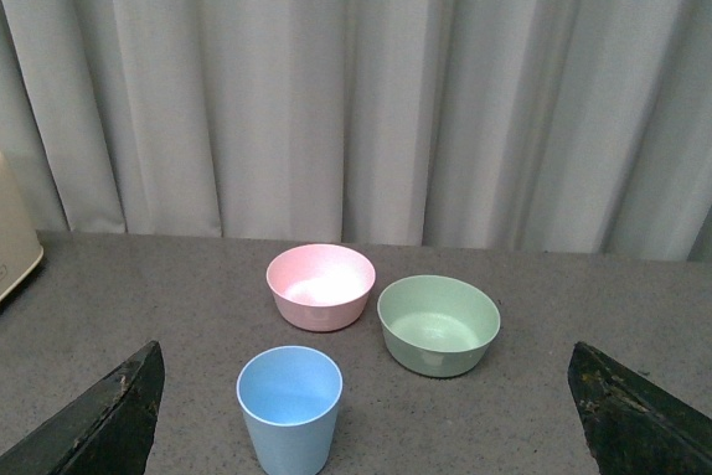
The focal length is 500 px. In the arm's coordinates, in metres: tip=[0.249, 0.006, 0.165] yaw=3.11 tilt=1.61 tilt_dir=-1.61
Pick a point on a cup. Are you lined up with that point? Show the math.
Cup: pixel (288, 387)
Spot straight below the gripper: below the picture
Offset right in the picture ≈ -0.037 m
Offset up in the picture ≈ 0.229 m
Picture right, in the arm's axes = (cos(yaw), sin(yaw)) = (cos(3.11), sin(3.11)) = (-1.000, 0.032)
Picture up, in the arm's axes = (-sin(yaw), cos(yaw)) = (-0.032, -1.000)
Move = offset right × picture right + offset up × picture up = -0.037 × (-1.000, 0.032) + 0.229 × (-0.032, -1.000) = (0.030, -0.230) m
Goal = tip + move = (0.249, 0.006) + (0.030, -0.230) = (0.279, -0.224) m
Length of the move = √(0.030² + (-0.230)²) = 0.232 m
Lined up (within 0.02 m)? 0.232 ≥ 0.02, so no
